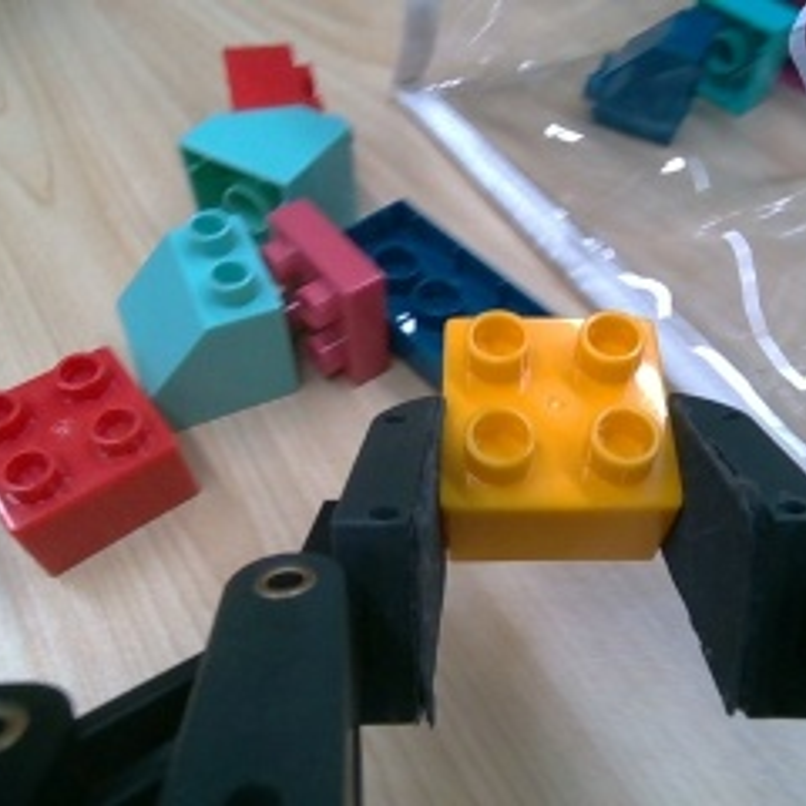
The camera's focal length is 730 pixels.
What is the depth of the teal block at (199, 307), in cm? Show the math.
Physical size ≈ 4.1 cm
Edges: (174, 232), (234, 410)
Size in pixels = √((234 - 174)² + (410 - 232)²) = 188 px
Distance from the camera = focal length × physical size / size in pixels = 730 × 4.1 / 188 = 15.9 cm
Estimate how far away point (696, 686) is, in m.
0.140
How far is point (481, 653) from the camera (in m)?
0.140
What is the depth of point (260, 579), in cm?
6.8
